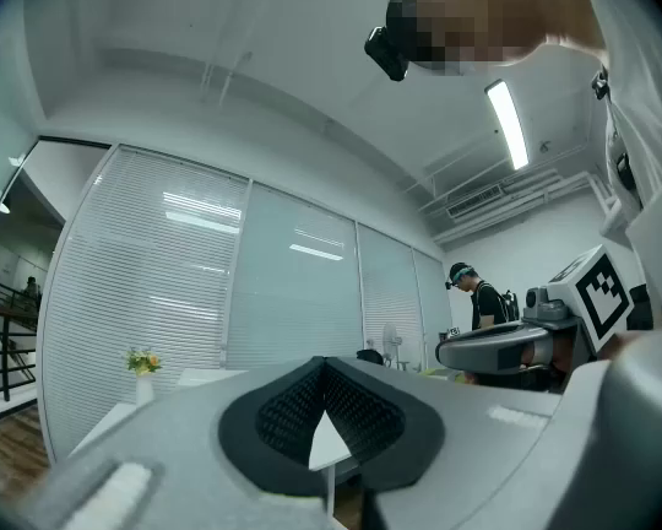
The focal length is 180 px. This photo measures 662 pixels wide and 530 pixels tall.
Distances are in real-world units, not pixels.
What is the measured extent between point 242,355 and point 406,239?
236.3 centimetres

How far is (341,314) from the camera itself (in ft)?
4.771

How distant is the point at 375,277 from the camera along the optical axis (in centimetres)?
184.7

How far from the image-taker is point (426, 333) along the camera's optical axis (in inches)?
83.34

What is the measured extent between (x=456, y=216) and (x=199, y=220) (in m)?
3.357

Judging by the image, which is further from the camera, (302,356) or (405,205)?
(405,205)

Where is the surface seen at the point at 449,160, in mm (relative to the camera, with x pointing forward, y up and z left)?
(2315, 1561, -1773)

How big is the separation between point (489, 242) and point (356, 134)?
110.73 inches

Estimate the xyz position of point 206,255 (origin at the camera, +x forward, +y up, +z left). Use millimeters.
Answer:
(1005, 61, 768)

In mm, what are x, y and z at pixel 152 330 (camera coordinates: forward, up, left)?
(696, -344, 934)

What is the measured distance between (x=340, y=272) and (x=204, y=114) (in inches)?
77.83

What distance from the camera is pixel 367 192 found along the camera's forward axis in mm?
2283

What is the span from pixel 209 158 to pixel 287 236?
2.947 feet

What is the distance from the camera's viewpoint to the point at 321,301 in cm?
138.6

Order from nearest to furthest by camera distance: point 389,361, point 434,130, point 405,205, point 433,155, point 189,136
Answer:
point 189,136 → point 389,361 → point 434,130 → point 433,155 → point 405,205

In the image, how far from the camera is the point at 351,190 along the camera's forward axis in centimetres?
208.4

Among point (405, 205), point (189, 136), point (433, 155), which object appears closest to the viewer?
point (189, 136)

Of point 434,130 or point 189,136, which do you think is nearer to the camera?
point 189,136

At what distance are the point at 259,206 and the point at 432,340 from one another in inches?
98.61

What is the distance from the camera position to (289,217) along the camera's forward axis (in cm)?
146.7

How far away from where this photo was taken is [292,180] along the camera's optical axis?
5.269 ft

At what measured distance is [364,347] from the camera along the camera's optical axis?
1482 millimetres

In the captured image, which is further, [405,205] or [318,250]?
[405,205]
